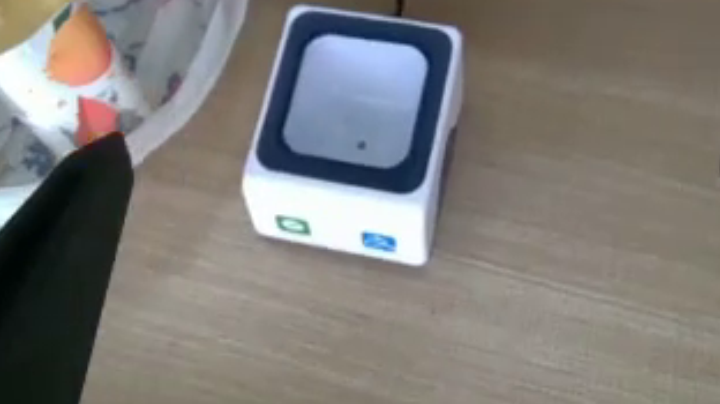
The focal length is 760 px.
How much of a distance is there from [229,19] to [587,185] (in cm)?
22.1

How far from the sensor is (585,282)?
0.385m

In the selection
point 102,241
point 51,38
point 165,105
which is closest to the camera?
point 102,241

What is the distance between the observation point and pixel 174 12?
1.568 feet

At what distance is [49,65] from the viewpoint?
0.343 m

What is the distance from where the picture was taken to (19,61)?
330 millimetres

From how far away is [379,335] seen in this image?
38.3 centimetres

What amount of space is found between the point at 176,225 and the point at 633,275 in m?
0.245

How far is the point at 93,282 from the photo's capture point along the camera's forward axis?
0.336 ft

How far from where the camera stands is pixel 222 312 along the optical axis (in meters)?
0.395

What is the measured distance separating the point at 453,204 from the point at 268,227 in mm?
100

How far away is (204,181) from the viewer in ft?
1.409

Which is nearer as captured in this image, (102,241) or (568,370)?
(102,241)

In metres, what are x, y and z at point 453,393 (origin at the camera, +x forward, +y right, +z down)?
(0.368, 0.046, 0.093)

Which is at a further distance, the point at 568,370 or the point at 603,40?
the point at 603,40

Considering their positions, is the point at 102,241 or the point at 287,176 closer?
the point at 102,241

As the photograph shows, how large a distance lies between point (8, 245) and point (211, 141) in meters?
0.355

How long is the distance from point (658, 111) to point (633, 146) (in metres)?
0.028

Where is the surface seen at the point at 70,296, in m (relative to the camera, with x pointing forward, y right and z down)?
(0.094, -0.036, 0.012)

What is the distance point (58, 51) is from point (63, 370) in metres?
0.284

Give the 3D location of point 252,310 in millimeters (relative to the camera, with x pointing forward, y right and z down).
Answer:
(394, -55, 56)

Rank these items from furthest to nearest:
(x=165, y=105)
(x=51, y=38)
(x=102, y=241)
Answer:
(x=165, y=105) > (x=51, y=38) > (x=102, y=241)

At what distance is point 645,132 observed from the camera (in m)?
0.420
